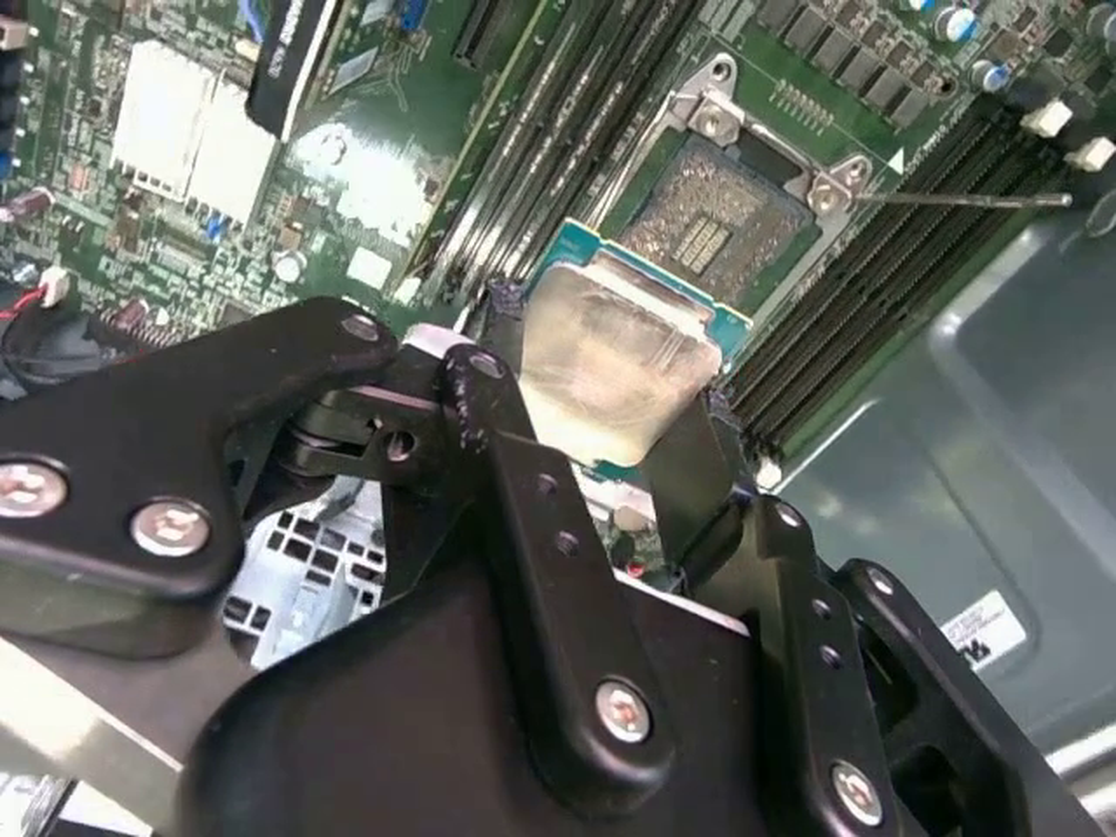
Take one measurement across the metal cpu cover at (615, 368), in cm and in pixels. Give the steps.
Real size ≈ 4.0 cm
Edges: (524, 317), (684, 407)
Apparent size = √((684 - 524)² + (407 - 317)²) = 184 px
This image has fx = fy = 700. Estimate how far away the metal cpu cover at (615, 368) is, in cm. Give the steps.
Depth = focal length · real size / apparent size = 700 · 4.0 / 184 = 15.2 cm
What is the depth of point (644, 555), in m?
0.32
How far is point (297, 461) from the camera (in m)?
0.10
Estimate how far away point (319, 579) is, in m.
0.31
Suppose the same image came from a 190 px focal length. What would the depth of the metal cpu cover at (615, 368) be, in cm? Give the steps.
Depth = focal length · real size / apparent size = 190 · 4.0 / 184 = 4.1 cm
